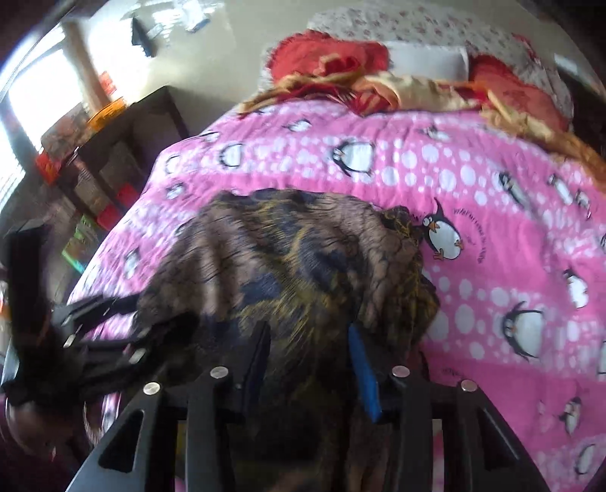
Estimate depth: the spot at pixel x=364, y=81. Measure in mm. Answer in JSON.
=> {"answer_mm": 280}
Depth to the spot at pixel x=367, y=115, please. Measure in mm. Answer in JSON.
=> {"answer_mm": 279}
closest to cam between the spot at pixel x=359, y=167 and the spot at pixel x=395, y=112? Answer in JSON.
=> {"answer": "spot at pixel x=359, y=167"}
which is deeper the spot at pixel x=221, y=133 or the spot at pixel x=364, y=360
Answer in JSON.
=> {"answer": "spot at pixel x=221, y=133"}
